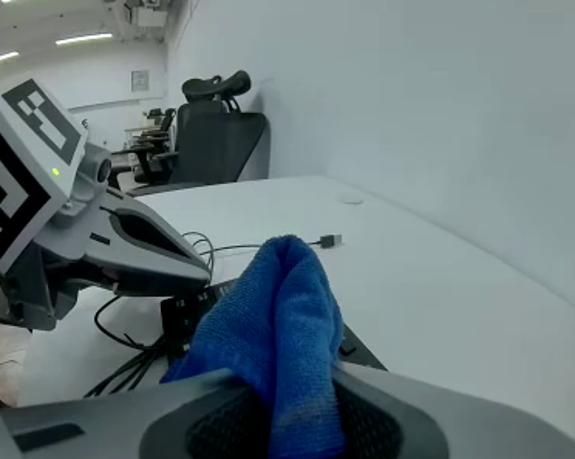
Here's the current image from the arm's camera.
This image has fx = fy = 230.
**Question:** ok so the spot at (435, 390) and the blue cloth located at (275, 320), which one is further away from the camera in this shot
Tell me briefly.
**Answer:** Probably the blue cloth located at (275, 320).

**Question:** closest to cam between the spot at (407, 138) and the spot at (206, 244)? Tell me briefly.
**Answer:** Closer: the spot at (206, 244)

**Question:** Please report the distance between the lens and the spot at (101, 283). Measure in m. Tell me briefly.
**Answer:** The spot at (101, 283) sits about 0.131 meters away.

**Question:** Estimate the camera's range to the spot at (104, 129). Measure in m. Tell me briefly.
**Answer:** I'd say 3.785 meters.

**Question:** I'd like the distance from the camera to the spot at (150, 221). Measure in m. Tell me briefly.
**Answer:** Approximately 0.184 meters.

